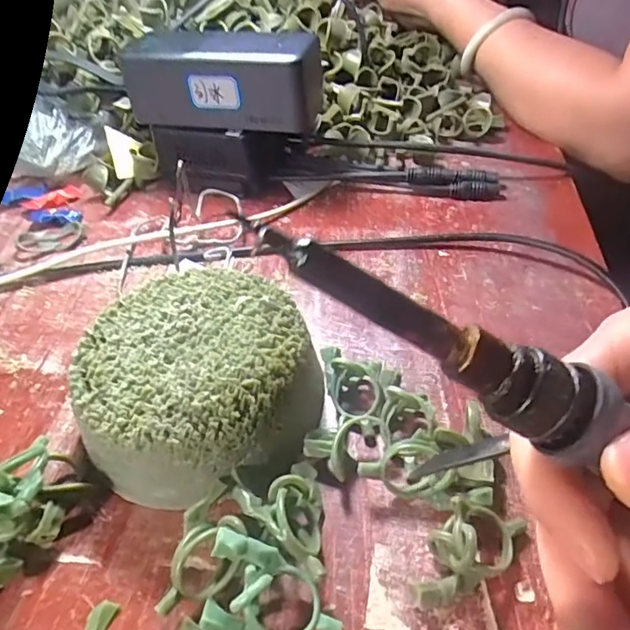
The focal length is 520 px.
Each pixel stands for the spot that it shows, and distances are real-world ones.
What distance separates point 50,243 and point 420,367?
26.7 cm

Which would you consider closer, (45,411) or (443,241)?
(45,411)

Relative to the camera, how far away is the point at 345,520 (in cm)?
20.7

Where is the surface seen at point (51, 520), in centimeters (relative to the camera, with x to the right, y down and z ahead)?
(-10.2, 8.0, 20.2)

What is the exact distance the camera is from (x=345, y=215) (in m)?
0.365

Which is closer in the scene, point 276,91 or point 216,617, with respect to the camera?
point 216,617

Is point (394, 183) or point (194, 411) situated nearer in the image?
point (194, 411)

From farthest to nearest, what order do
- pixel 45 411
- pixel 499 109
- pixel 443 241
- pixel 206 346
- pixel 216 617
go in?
1. pixel 499 109
2. pixel 443 241
3. pixel 45 411
4. pixel 206 346
5. pixel 216 617

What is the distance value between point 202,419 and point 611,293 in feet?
0.763

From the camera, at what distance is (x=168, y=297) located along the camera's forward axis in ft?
0.793

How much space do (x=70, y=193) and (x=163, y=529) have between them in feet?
0.969

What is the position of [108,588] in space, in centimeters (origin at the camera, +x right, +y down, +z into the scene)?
(-7.7, 10.2, 19.5)

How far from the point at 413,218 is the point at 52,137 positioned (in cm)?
28.2

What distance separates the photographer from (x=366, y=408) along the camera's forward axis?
247 mm

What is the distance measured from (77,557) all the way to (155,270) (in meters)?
0.180

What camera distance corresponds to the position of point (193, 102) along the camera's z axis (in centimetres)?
35.0

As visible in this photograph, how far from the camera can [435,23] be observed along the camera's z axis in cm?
50.2

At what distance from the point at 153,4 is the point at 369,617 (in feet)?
1.453

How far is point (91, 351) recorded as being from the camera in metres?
0.225

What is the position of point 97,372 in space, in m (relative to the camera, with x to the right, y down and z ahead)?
(-0.091, 0.024, 0.217)

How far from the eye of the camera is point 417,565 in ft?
0.631

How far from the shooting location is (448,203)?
1.199 ft

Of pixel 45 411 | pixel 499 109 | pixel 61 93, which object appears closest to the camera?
pixel 45 411
